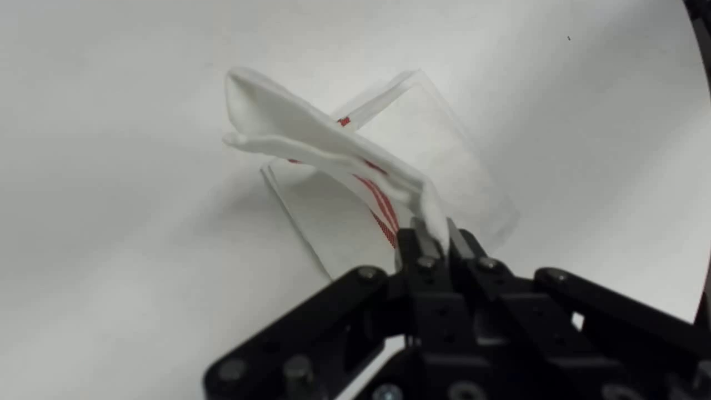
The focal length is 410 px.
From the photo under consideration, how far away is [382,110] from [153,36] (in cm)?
22.3

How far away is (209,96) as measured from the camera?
379mm

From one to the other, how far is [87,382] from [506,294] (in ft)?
1.271

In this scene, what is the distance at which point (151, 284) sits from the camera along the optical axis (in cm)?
36.2

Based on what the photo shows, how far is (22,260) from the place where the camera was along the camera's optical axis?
350 mm

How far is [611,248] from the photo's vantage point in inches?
16.64

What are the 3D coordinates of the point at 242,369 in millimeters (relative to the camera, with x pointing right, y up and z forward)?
(-24, -36, 86)

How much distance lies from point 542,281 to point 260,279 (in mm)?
295

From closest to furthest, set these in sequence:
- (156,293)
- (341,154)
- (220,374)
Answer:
(220,374), (341,154), (156,293)

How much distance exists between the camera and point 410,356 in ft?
0.311

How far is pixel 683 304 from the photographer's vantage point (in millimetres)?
427

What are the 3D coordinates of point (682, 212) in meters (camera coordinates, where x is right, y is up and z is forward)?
(0.348, -0.012, 0.436)

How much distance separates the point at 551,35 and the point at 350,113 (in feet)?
0.774

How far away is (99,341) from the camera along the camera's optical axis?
1.161ft

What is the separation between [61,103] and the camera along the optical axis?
0.363m

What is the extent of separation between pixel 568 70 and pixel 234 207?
1.222ft

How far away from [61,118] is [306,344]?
0.382 m

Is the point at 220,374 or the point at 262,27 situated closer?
the point at 220,374

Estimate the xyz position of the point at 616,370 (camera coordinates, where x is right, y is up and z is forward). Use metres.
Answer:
(0.050, -0.033, 0.079)

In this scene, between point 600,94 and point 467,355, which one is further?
point 600,94

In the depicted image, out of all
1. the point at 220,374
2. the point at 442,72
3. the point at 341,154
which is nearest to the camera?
the point at 220,374

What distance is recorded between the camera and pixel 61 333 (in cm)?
35.0
